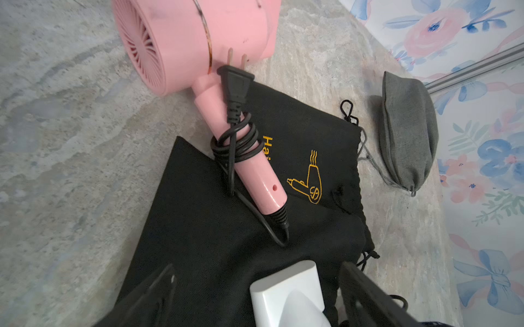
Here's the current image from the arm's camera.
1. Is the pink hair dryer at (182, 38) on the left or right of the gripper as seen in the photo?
Left
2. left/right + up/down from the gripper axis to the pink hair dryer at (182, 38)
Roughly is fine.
Left: 2 in / up: 4 in
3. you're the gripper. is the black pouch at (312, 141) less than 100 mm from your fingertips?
No
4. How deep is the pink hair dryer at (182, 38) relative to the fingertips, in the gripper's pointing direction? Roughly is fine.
About 3 in
